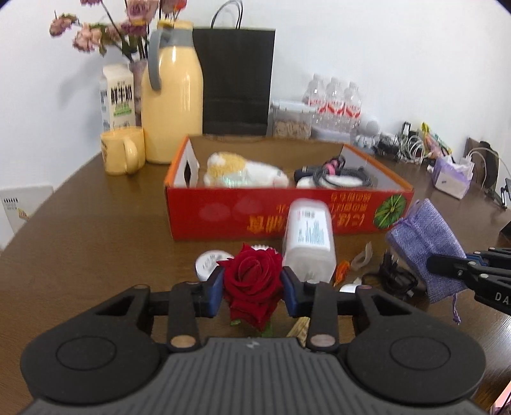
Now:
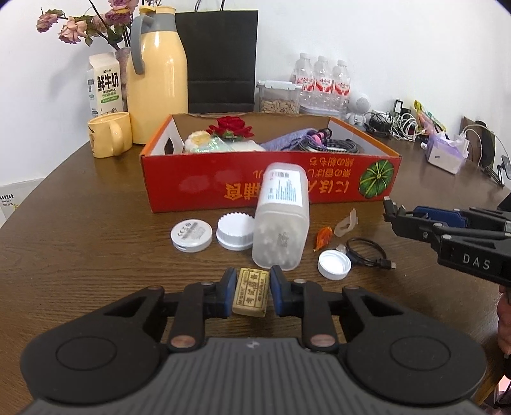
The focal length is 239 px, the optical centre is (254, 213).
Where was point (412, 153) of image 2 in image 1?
[418, 176]
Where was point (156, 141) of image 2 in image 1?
[177, 167]
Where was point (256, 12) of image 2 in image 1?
[273, 32]
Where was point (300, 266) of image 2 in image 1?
hidden
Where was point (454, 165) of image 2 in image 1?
[460, 190]
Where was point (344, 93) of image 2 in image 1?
[354, 116]
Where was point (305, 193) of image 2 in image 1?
[330, 233]
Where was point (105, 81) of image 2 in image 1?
[119, 94]
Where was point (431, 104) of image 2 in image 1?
[438, 125]
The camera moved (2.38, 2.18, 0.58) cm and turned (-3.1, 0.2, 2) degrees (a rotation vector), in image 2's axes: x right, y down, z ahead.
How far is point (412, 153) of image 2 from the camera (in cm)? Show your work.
Match in image 1: (418, 176)
Lens distortion: too large to triangulate
Depth by eye ≈ 57.5 cm
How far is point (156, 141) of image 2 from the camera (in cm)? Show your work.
Match in image 1: (177, 167)
Lens distortion: too large to triangulate
Depth by eye ≈ 27.8 cm
